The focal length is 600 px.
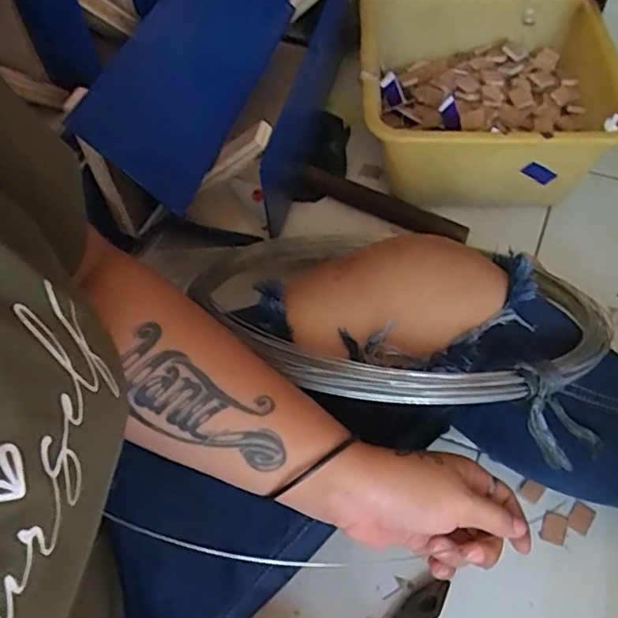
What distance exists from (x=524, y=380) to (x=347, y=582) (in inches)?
8.38

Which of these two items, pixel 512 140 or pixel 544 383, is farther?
pixel 512 140

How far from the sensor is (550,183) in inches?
25.02

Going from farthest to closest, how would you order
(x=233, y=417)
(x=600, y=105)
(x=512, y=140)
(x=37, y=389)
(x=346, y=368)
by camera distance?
(x=600, y=105)
(x=512, y=140)
(x=346, y=368)
(x=233, y=417)
(x=37, y=389)

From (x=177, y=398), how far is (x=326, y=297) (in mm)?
129

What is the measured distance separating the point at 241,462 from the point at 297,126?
477 millimetres

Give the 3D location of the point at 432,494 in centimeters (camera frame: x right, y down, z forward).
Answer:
(6.7, 10.1, 31.2)

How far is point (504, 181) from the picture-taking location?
0.63 m

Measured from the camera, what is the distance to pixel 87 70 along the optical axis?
21.73 inches

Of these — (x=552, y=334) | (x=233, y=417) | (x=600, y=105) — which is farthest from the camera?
(x=600, y=105)

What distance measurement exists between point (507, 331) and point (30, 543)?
1.074 feet

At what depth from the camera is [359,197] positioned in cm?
69.0

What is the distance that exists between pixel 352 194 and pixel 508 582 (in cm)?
43.8

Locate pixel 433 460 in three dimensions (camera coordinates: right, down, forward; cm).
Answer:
(7.1, 8.6, 32.6)

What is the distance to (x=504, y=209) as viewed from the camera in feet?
2.20

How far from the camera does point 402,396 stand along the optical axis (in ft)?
1.12

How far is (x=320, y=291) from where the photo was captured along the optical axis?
1.346 feet

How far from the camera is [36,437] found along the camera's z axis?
184 millimetres

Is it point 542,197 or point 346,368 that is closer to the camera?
point 346,368

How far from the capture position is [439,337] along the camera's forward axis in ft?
1.33

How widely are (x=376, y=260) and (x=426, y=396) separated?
124 mm

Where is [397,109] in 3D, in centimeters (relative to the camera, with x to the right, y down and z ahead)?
(10.5, -23.0, 71.6)
